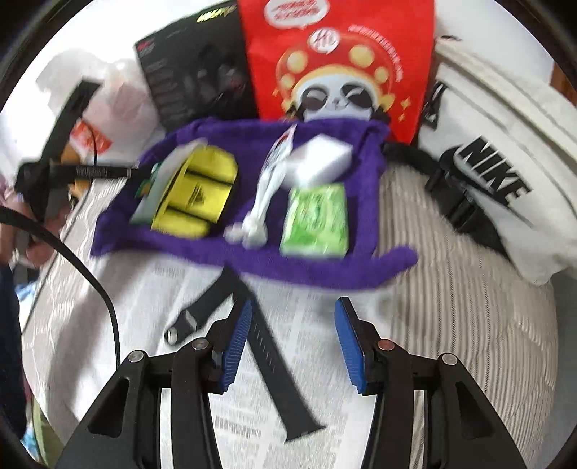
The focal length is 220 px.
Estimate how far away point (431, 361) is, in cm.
6.6
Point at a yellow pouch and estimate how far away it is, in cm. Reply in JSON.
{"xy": [197, 194], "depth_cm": 22.0}
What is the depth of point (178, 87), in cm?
26.0
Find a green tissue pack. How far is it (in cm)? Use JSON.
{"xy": [315, 230], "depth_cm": 17.3}
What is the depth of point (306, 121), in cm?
27.0
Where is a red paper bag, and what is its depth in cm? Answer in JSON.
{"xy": [321, 59], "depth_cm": 19.6}
